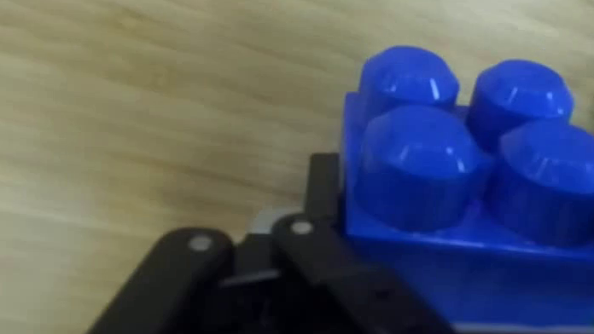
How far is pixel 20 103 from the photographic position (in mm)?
194

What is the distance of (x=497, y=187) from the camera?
13.8cm

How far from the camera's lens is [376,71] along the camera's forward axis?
15.9 centimetres

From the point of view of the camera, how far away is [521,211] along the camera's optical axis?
133 mm

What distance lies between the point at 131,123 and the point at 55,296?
0.186 ft

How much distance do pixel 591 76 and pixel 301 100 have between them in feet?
0.41

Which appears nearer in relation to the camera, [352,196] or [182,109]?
[352,196]

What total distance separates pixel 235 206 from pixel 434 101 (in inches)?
3.34

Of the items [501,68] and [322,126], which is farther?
[322,126]

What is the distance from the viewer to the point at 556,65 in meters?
0.24

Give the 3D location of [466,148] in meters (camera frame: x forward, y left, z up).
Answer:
(0.132, -0.036, 0.004)

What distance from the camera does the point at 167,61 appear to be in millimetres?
205

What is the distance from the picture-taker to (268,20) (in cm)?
21.3

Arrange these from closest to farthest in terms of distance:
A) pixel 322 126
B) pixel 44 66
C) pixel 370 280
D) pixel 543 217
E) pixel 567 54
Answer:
pixel 370 280 → pixel 543 217 → pixel 44 66 → pixel 322 126 → pixel 567 54

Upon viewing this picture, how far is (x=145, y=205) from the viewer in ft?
0.67

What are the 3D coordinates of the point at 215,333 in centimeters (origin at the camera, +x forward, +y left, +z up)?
(11.7, 1.4, -3.0)

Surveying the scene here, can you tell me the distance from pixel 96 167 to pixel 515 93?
127 mm
